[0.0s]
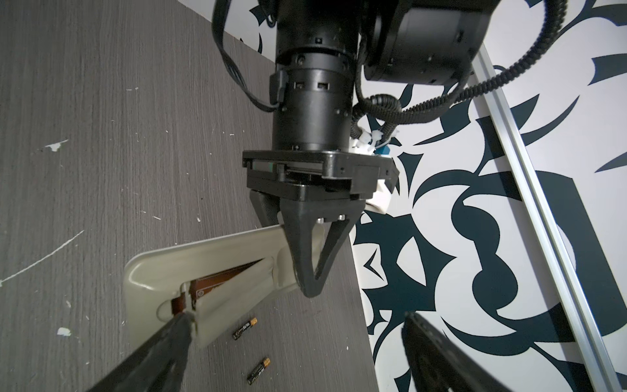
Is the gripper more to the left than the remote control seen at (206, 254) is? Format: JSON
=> {"result": false}
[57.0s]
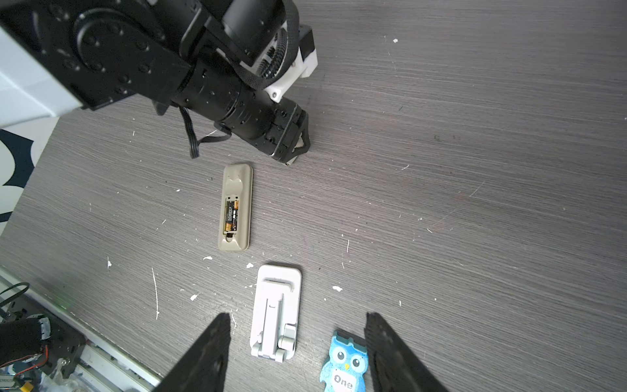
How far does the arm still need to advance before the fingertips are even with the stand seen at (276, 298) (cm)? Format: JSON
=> {"result_cm": 14.9}
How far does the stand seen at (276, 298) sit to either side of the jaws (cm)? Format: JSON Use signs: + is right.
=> {"right_cm": -2.9}
